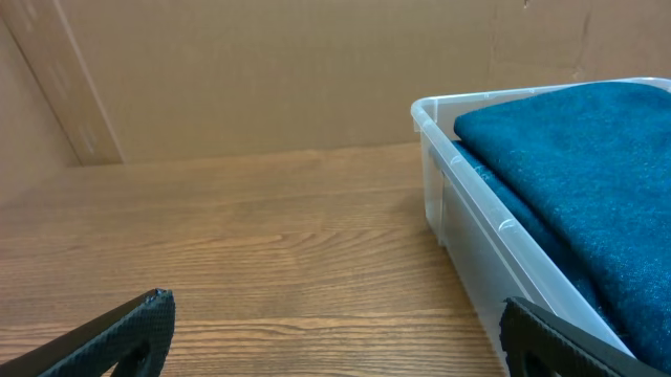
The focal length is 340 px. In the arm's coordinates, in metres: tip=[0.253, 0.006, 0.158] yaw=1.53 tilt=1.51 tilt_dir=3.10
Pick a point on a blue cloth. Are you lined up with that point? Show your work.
Blue cloth: at (587, 178)
Where the gripper would land if lowered vertically: below the image
Error right in the image: about 0.156 m
Error up in the image: about 0.122 m
Image right, in the arm's axes = (cos(yaw), sin(yaw)) = (cos(1.53), sin(1.53)) = (0.041, 0.999)
Image up, in the arm's axes = (-sin(yaw), cos(yaw)) = (-0.999, 0.041)
Move = error right * image right + error up * image up = 0.156 * (0.041, 0.999) + 0.122 * (-0.999, 0.041) = (-0.115, 0.161) m
Goal = tip + move = (0.253, 0.006) + (-0.115, 0.161) = (0.138, 0.167) m
Length of the move = sqrt((-0.115)^2 + 0.161^2) = 0.198 m
Lined up (within 0.02 m)? 0.198 >= 0.02, so no
